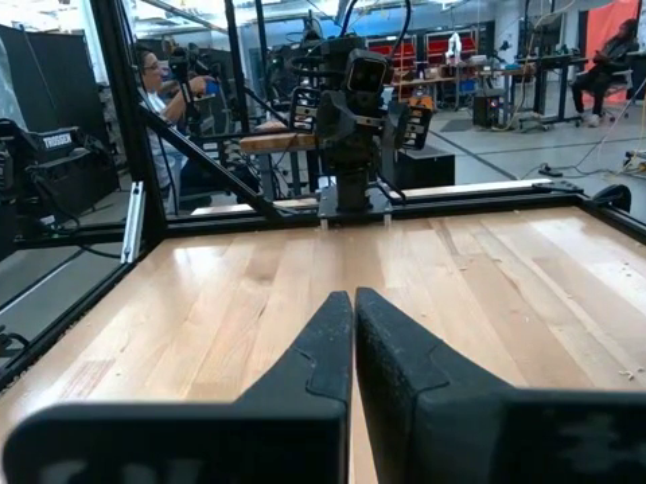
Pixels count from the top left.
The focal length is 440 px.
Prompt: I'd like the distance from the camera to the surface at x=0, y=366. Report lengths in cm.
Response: 42.9

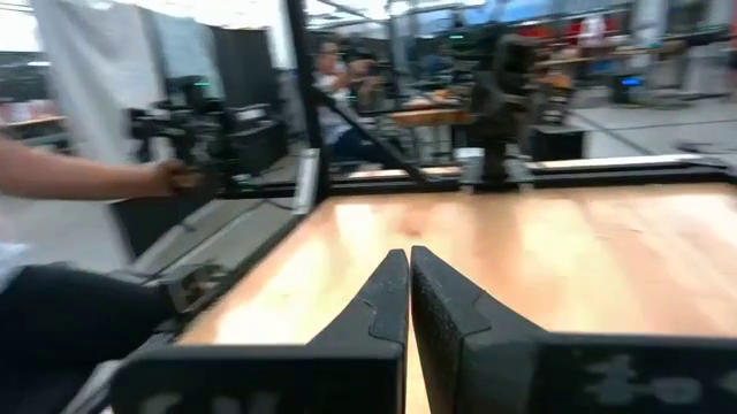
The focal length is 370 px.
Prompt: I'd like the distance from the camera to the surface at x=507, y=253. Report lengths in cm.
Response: 48.8

